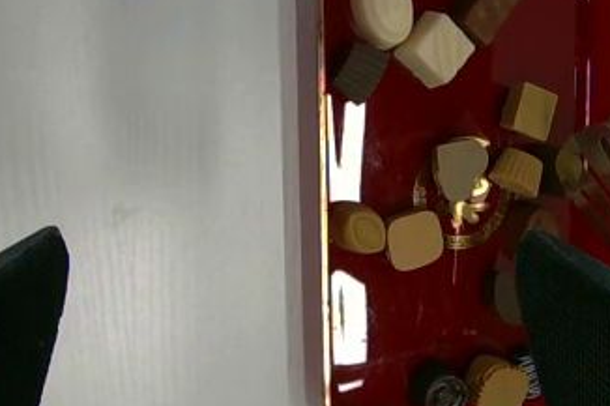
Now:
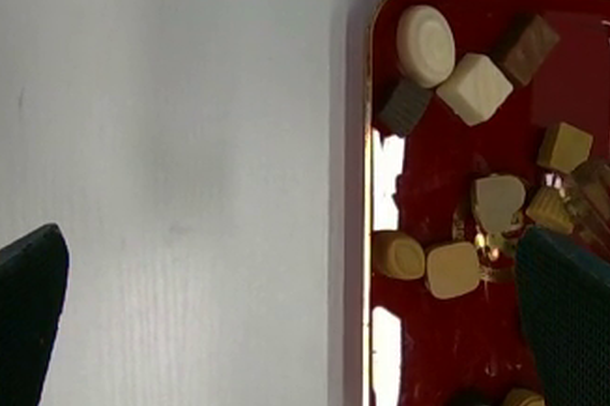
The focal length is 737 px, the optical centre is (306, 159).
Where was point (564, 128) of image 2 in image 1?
[527, 88]
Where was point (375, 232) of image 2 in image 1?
[332, 205]
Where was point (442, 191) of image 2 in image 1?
[402, 158]
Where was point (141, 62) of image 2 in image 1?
[71, 33]
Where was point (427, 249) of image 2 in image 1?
[387, 220]
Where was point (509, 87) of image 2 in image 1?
[471, 46]
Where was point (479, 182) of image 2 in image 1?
[441, 148]
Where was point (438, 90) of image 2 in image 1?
[396, 52]
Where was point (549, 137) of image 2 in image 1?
[512, 98]
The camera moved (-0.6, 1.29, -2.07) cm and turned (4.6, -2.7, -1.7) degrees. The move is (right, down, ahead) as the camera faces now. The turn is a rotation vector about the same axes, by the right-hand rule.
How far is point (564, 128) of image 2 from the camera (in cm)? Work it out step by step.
In image 1: (527, 88)
Lens distortion: small
Corrected for the turn = (527, 88) rotated by (-4.6, 2.7, 1.7) degrees = (566, 154)
Disparity in y = 154 − 128 = 26 px
Pixels from centre = 154 − 159 = -5 px
Depth = (focal length × move down − pixels from centre × move ahead) ÷ disparity = (737 × 1.29 − (-5) × (-2.07)) ÷ 26 = (950.73 − 10.35) ÷ 26 = 940.38 ÷ 26 = 36.2 cm
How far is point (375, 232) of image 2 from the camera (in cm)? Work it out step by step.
In image 1: (332, 205)
Lens distortion: small
Corrected for the turn = (332, 205) rotated by (-4.6, 2.7, 1.7) degrees = (365, 266)
Disparity in y = 266 − 232 = 34 px
Pixels from centre = 266 − 159 = 107 px
Depth = (focal length × move down − pixels from centre × move ahead) ÷ disparity = (737 × 1.29 − 107 × (-2.07)) ÷ 34 = (950.73 − (-221.49)) ÷ 34 = 1172.22 ÷ 34 = 34.5 cm
